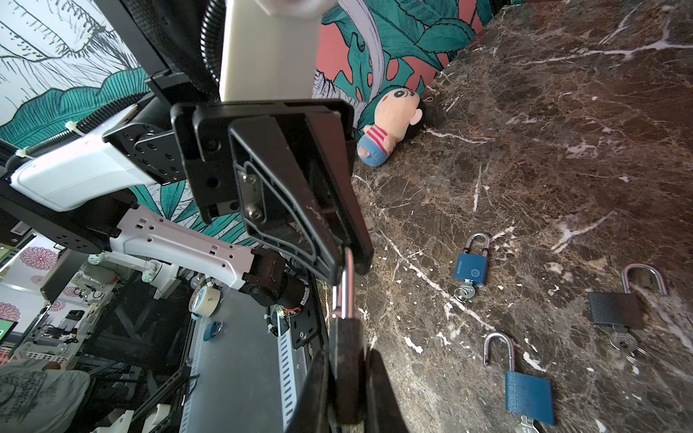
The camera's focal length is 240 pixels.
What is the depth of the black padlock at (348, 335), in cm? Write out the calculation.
Real span ≈ 1.1 cm
Edges: (329, 335), (362, 335)
Span in the image = 362 - 329 = 33 px
Distance = focal length · real span / span in the image = 240 · 1.1 / 33 = 8.0 cm
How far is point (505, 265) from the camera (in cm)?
31.3
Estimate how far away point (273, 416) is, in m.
0.435
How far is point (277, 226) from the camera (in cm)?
13.9
